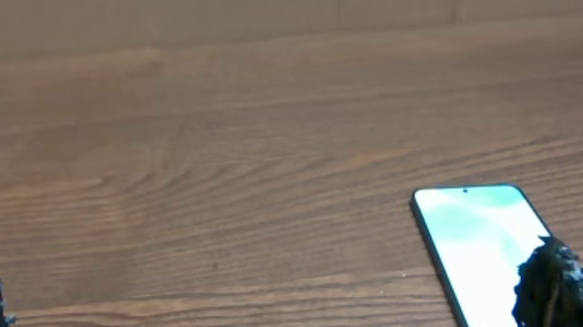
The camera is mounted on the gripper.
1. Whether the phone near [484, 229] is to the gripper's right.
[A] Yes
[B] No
A
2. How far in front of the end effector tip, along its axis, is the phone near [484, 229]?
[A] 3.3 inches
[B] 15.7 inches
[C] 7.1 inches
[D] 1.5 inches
C
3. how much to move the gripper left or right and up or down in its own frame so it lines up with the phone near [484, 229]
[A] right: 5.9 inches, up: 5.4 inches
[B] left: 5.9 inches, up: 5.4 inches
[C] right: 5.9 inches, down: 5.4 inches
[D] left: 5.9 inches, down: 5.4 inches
C
